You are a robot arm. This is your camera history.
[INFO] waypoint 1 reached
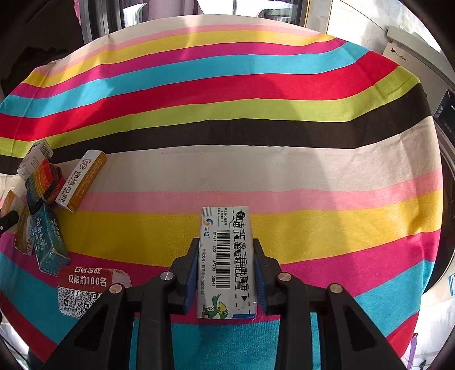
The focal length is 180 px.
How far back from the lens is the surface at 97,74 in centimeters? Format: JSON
{"estimate_cm": 22.9}
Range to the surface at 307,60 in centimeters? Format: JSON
{"estimate_cm": 21.4}
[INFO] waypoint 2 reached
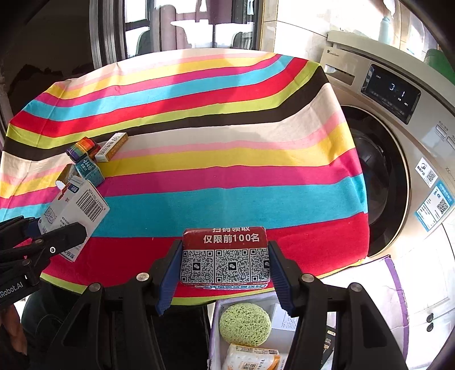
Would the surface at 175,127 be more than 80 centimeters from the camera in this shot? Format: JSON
{"estimate": false}
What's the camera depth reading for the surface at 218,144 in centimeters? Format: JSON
{"estimate_cm": 28.3}
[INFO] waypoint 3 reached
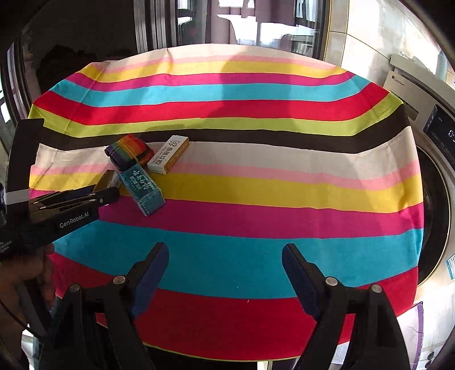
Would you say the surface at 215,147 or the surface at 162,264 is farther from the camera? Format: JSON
{"estimate": "surface at 215,147"}
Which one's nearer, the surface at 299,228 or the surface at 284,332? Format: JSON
{"estimate": "surface at 284,332"}
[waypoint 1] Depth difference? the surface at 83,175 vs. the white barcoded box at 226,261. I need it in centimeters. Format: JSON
{"estimate_cm": 4.6}
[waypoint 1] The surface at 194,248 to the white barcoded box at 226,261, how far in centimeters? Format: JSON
{"estimate_cm": 2.0}
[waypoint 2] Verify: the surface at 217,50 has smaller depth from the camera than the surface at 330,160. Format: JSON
{"estimate": false}
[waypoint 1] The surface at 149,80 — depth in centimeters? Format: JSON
{"estimate_cm": 24.1}
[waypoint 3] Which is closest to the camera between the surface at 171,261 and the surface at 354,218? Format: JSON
{"estimate": "surface at 171,261"}
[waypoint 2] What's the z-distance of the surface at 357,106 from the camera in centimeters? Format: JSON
{"estimate_cm": 30.9}
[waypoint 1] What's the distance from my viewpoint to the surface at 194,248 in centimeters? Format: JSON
{"estimate_cm": 10.0}
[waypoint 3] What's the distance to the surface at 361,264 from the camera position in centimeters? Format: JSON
{"estimate_cm": 14.4}
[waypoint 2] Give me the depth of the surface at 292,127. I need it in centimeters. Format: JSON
{"estimate_cm": 30.1}
